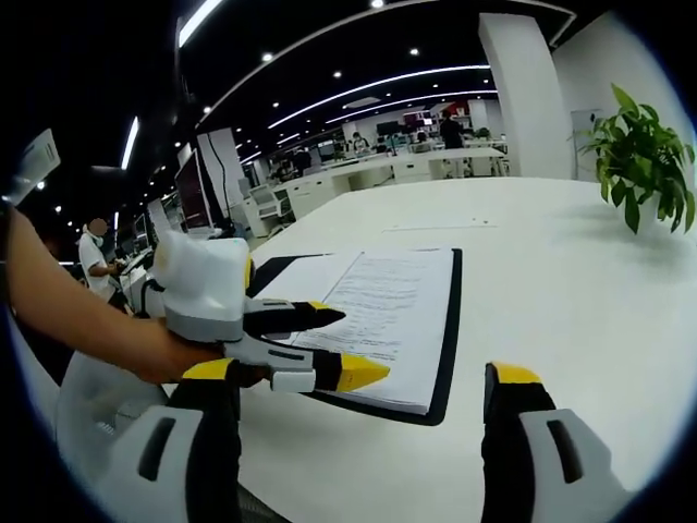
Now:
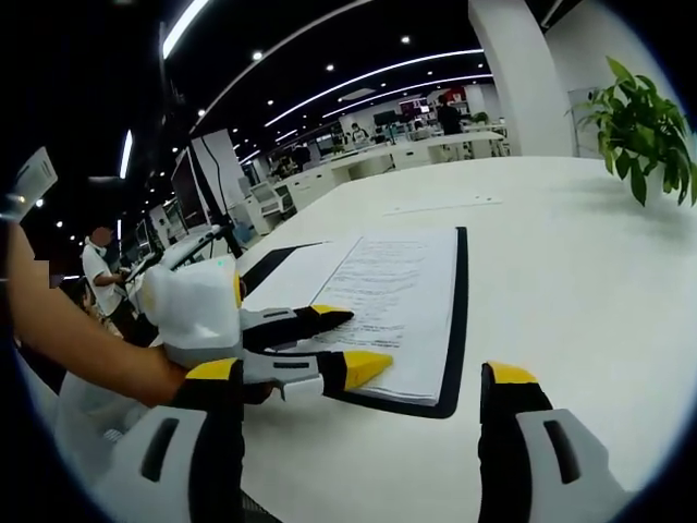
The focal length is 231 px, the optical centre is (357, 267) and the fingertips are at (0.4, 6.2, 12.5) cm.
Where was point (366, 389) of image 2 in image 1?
[361, 396]
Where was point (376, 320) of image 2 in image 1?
[374, 335]
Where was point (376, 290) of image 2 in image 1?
[374, 305]
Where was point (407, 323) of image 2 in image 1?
[404, 339]
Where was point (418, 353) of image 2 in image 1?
[412, 366]
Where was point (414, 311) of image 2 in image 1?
[410, 328]
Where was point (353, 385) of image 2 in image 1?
[346, 387]
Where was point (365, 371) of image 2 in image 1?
[360, 376]
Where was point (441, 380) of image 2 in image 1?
[432, 392]
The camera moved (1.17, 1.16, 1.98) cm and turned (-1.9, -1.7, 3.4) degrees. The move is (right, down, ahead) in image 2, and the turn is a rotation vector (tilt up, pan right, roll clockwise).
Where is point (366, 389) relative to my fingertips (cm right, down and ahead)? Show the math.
Match in image 1: (361, 396)
Lens distortion: too large to triangulate
Depth by eye: about 17.6 cm
Right of the camera: about 0.8 cm
Down from the camera: about 10.4 cm
Offset = (right, down, depth) - fingertips = (0.8, 10.4, 17.6) - (0.4, 6.2, 12.5) = (0.4, 4.2, 5.1) cm
If I closed now, would that point be between the fingertips? no
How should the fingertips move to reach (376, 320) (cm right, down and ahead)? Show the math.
Match in image 1: (374, 335)
Lens distortion: small
Without the rotation = (374, 335) rotated by (1.9, 1.7, -3.4) degrees = (384, 326)
Parallax in x = 384 - 376 = 8 px, too small to triangulate
Depth by eye: about 24.2 cm
Right of the camera = (x - centre x) * depth / focal length = (376 - 357) * 24.2 / 231 = 2.0 cm
Down from the camera = (y - centre y) * depth / focal length = (320 - 267) * 24.2 / 231 = 5.6 cm
Offset = (right, down, depth) - fingertips = (2.0, 5.6, 24.2) - (0.4, 6.2, 12.5) = (1.6, -0.6, 11.7) cm
If I closed now, would that point be between the fingertips? no
